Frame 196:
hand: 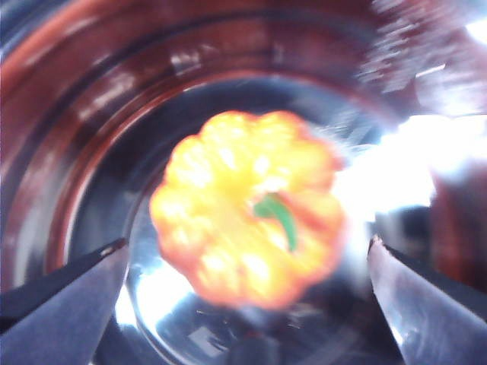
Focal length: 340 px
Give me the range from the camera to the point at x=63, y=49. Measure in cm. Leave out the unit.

14

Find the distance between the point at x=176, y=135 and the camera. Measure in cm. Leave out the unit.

20

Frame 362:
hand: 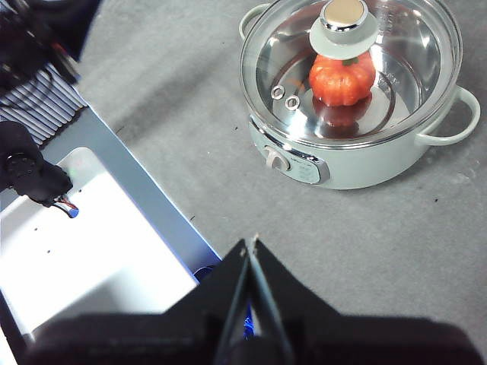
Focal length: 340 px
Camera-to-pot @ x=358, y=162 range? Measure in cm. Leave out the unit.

37

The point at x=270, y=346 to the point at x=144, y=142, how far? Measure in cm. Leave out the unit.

55

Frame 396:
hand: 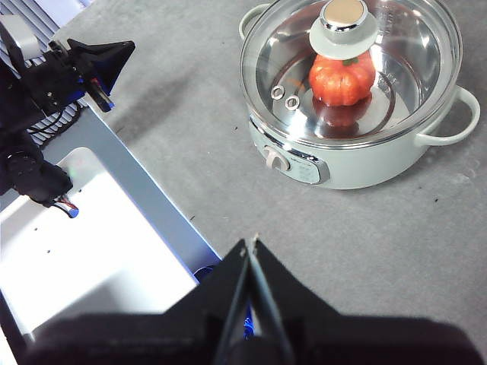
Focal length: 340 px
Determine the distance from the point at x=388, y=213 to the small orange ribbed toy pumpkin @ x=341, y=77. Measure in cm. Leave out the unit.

18

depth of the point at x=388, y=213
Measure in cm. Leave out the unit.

45

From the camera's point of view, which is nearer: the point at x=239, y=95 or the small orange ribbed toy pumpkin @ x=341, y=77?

small orange ribbed toy pumpkin @ x=341, y=77

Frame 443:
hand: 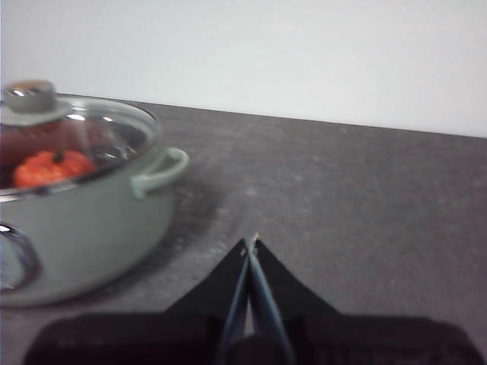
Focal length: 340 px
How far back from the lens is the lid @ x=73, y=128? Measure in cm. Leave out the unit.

44

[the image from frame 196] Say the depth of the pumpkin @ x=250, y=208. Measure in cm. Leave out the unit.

13

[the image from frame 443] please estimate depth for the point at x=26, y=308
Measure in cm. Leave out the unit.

33

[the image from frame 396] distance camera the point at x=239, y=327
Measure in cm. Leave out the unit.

10

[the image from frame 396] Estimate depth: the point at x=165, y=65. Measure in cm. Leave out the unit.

63

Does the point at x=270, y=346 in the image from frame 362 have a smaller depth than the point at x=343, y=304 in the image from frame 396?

yes

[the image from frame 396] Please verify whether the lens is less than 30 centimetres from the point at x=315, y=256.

no

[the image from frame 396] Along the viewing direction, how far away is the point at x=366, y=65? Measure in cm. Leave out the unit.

42

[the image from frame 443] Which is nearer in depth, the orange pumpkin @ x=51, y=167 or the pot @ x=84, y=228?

pot

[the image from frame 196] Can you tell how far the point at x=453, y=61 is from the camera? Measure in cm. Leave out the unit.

13

